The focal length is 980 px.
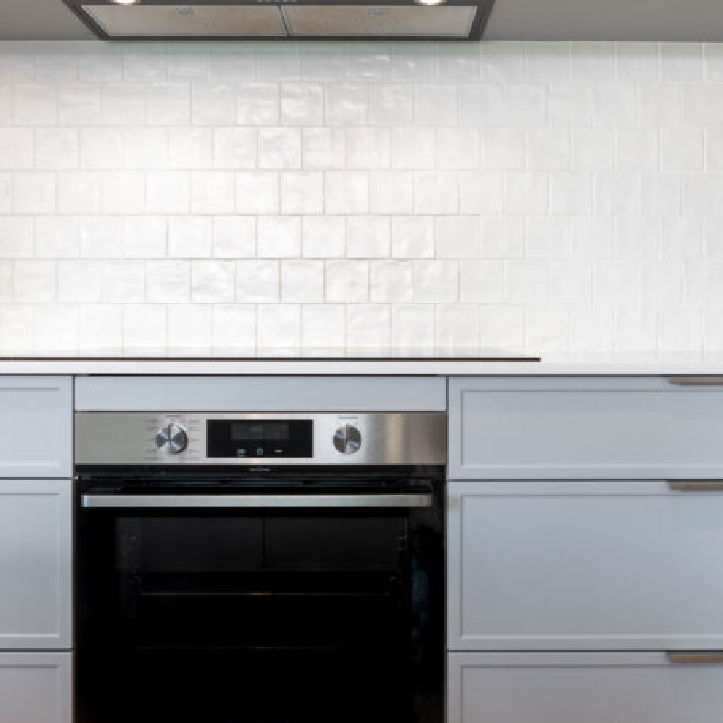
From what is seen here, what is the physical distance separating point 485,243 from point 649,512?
0.85m

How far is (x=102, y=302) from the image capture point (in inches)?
96.0

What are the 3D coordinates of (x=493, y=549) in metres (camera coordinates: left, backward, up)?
(-0.25, -1.85, -0.35)

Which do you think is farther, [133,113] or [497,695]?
[133,113]

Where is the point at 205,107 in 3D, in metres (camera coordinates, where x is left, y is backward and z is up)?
(0.39, -2.42, 0.63)

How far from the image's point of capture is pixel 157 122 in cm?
242

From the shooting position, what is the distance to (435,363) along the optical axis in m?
1.82

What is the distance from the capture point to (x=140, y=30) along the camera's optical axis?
2.29 meters

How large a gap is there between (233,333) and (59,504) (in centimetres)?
72

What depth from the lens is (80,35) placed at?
2377 millimetres

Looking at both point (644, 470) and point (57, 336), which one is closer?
point (644, 470)

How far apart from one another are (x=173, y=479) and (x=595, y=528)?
2.63 feet

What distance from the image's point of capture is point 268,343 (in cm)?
243

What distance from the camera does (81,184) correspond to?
7.99 ft

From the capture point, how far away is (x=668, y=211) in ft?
7.93

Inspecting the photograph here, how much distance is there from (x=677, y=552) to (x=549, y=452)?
308 mm

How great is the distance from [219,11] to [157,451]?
0.99 meters

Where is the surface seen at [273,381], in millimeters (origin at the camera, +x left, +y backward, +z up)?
(164, -1823, -36)

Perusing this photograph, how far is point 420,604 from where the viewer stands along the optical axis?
186 cm

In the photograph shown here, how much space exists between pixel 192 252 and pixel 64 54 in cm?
59

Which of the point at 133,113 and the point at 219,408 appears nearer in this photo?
the point at 219,408
